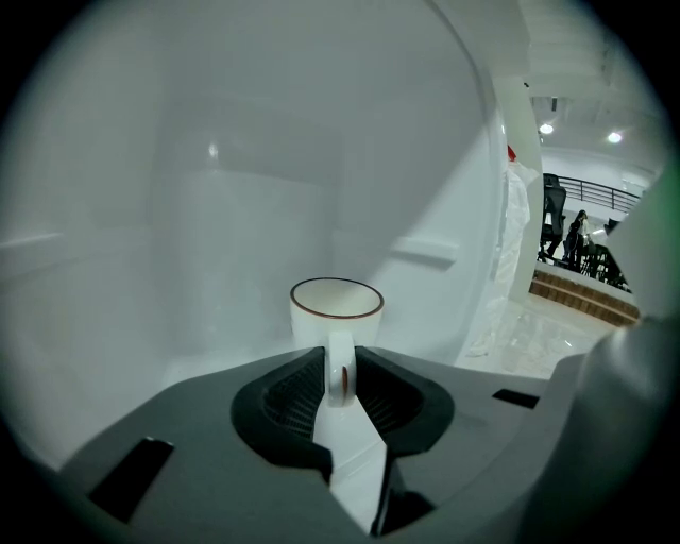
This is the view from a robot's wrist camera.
**Question:** Along the viewing direction, how far away is the surface at x=262, y=293? Report lengths in centimetres. Roughly is fine.
**Answer:** 17

**Question:** Along the viewing direction, how far away is the surface at x=402, y=129? Report lengths in centimetres. Roughly is fine.
**Answer:** 11

**Question:** Along the viewing direction, how far away is the surface at x=298, y=378? Report lengths in centimetres. Roughly is fine.
**Answer:** 7

**Question:** Along the viewing direction, how far away is the surface at x=243, y=181? Report lengths in centimetres. Roughly is fine.
**Answer:** 13

**Question:** Along the viewing direction, how far away is the surface at x=427, y=271? Report lengths in centimetres. Roughly is fine.
**Answer:** 11

**Question:** Along the viewing direction, how far away is the surface at x=395, y=193? Report lengths in centimetres. Roughly is fine.
**Answer:** 13

